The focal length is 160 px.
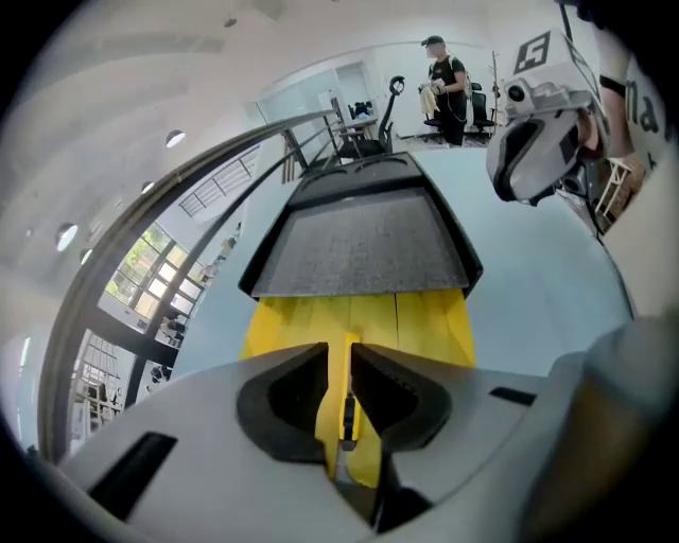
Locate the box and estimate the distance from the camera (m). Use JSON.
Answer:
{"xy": [361, 239], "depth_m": 0.153}

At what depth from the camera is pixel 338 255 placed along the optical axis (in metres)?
0.150

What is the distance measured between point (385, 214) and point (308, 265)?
0.097 m

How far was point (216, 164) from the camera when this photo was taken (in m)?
0.464

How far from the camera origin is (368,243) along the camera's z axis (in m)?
0.147

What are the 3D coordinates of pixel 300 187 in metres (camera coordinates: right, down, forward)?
(-0.067, -0.141, 0.256)

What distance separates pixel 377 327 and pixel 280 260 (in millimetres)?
125

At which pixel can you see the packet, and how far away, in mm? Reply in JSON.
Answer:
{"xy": [424, 317], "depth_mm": 143}

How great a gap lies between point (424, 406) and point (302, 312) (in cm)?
16.8

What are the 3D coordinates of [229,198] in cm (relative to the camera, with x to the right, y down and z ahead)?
(-352.8, -225.9, 434.3)

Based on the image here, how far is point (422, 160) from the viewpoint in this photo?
37.2cm

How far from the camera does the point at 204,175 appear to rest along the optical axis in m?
0.418

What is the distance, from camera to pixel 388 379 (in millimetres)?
62

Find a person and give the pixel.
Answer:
(445, 85)

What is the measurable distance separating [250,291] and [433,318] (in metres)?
0.186

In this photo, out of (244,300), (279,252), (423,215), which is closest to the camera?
(423,215)

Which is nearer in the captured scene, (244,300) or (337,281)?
(337,281)

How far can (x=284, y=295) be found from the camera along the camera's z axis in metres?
0.141

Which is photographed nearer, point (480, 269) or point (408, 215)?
point (480, 269)

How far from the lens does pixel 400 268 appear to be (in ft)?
0.392
